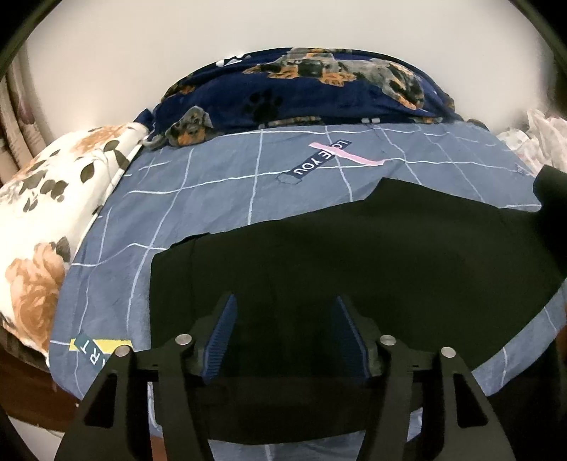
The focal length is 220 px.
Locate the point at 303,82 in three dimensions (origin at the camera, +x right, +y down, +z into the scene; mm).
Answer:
(39, -315, 350)

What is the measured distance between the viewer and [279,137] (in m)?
0.372

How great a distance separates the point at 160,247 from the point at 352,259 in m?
0.209

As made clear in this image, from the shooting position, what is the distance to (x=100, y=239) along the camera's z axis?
248mm

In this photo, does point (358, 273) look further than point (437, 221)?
No

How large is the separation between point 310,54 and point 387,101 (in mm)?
226

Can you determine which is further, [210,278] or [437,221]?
[437,221]

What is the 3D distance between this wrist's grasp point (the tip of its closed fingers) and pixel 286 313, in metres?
0.029

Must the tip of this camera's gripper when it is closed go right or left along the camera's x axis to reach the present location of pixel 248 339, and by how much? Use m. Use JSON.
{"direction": "left", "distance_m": 0.025}

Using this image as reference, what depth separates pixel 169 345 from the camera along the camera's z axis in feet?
0.226

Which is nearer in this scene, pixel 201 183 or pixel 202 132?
pixel 201 183

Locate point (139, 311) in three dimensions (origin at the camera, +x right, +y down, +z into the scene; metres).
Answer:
(-0.138, 0.067, 0.167)

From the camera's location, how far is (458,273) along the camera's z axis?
15.5 centimetres

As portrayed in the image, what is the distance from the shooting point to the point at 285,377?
0.123m

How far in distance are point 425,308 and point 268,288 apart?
0.127 m

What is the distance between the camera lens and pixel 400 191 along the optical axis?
0.236m

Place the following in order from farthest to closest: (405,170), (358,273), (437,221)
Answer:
(405,170) → (437,221) → (358,273)

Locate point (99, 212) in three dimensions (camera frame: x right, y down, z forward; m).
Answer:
(-0.367, -0.056, 0.315)

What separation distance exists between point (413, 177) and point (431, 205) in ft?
0.274

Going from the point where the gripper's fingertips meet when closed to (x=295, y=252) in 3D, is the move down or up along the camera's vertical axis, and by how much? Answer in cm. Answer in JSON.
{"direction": "up", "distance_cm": 2.5}

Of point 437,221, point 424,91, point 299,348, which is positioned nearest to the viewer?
point 299,348

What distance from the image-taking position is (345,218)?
0.205 meters

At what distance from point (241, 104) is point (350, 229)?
345mm

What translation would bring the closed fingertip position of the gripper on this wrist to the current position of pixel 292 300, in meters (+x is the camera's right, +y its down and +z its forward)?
(0.007, 0.010, 0.028)

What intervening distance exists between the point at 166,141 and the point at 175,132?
4.7 centimetres

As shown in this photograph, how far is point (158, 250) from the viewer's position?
0.223 meters

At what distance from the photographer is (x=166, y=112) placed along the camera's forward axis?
1.386 feet
